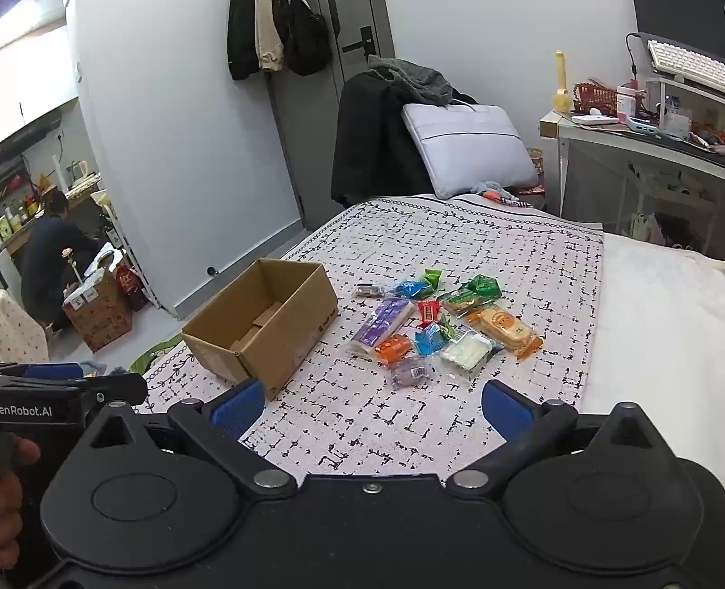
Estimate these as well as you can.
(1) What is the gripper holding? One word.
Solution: Nothing
(2) From where this photo was taken, how far away is the point at (635, 136)? (Unit: inches) Tell me briefly.
Solution: Somewhere near 18.7 inches.
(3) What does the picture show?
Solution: A robot's two dark gripper arms with blue pads face an open cardboard box and a pile of packaged items on a patterned white cloth in a cluttered room.
(4) Which is closest to the camera between the point at (616, 398) and the point at (622, 124)? Tell me briefly.
Solution: Pretty sure it's the point at (616, 398).
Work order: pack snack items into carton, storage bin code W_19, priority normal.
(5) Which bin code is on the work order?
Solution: Bin code W_19
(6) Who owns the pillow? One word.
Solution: Unknown
